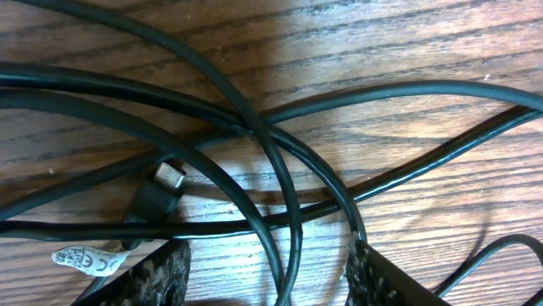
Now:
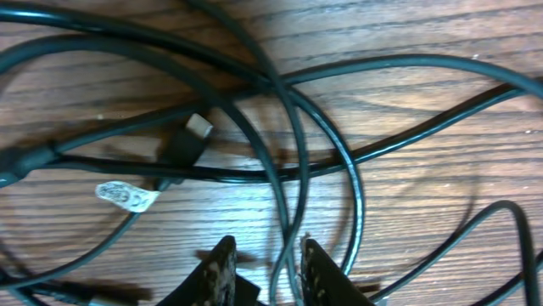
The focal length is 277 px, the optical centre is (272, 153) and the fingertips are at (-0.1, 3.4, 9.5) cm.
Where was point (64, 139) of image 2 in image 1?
[5, 204]
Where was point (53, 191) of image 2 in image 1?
[5, 255]
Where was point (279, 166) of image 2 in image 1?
[267, 210]
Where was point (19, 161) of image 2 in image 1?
out of view
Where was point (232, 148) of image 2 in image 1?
[213, 193]
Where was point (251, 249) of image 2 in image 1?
[243, 295]
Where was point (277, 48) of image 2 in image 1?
[256, 81]
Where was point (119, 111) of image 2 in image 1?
[73, 164]
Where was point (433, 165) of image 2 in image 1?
[441, 195]
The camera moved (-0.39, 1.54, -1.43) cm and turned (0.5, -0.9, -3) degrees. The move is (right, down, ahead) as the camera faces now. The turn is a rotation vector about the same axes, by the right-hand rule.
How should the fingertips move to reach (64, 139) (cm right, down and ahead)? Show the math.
Match in image 1: (5, 204)
Lens distortion: small
Without the rotation = (5, 204) rotated by (-0.5, 0.9, 3) degrees = (11, 192)
Shift in x = 11 - 64 = -53 px
Pixels from centre = 11 - 272 = -261 px
Depth = (focal length * move right - pixels from centre * move ahead) / shift = (277 * (-0.39) - (-261) * (-1.43)) / (-53) = (-108.03 - 373.23) / (-53) = -481.26 / (-53) = 9.1 cm
Right of the camera = (x - centre x) * depth / focal length = (64 - 272) * 9.1 / 277 = -6.8 cm
Down from the camera = (y - centre y) * depth / focal length = (139 - 153) * 9.1 / 277 = -0.5 cm
From the fingertips = (right, down, depth) - fingertips = (-6.8, -0.5, 9.1) - (-0.1, 3.4, 9.5) = (-6.7, -3.9, -0.4) cm
Is that point where the fingertips would close? no
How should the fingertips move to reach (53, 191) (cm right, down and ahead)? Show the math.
Match in image 1: (5, 255)
Lens distortion: small
Without the rotation = (5, 255) rotated by (-0.5, 0.9, 3) degrees = (8, 242)
Shift in y = 242 - 191 = 51 px
Pixels from centre = 242 - 153 = 89 px
Depth = (focal length * move down - pixels from centre * move ahead) / shift = (277 * 1.54 - 89 * (-1.43)) / 51 = (426.58 - (-127.27)) / 51 = 553.85 / 51 = 10.9 cm
Right of the camera ≈ -8.8 cm
Down from the camera ≈ 1.5 cm
From the fingertips = (right, down, depth) - fingertips = (-8.8, 1.5, 10.9) - (-0.1, 3.4, 9.5) = (-8.7, -1.9, 1.4) cm
Is that point where the fingertips would close? no
